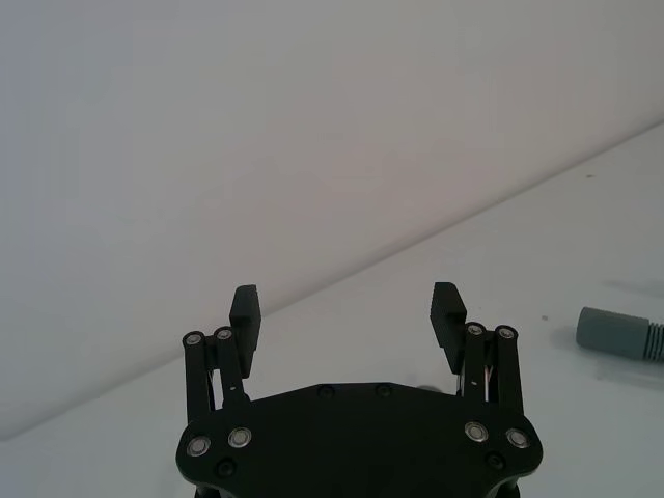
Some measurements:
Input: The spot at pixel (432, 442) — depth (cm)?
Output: 9.5 centimetres.
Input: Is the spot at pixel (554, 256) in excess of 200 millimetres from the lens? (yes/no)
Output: Yes.
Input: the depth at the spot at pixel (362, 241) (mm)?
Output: 461 millimetres.
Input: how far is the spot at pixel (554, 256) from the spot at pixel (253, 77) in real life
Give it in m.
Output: 0.322 metres.
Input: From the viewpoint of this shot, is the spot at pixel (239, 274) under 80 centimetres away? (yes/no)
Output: Yes.
